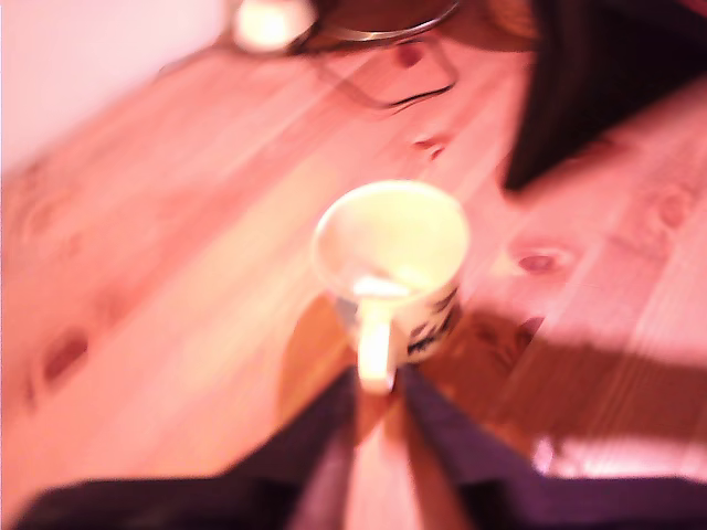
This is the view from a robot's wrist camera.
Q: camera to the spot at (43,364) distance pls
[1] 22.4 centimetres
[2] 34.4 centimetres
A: [2]
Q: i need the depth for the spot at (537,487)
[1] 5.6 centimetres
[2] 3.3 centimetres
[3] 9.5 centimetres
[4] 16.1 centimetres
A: [1]
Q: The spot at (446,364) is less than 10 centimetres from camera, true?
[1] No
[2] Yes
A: [1]
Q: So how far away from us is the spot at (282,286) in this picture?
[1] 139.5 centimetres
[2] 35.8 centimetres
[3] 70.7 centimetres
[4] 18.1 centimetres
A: [2]
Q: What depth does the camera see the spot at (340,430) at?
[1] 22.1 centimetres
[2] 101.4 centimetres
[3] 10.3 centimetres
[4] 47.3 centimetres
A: [3]
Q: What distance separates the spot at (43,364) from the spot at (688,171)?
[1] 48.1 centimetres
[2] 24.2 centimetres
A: [1]
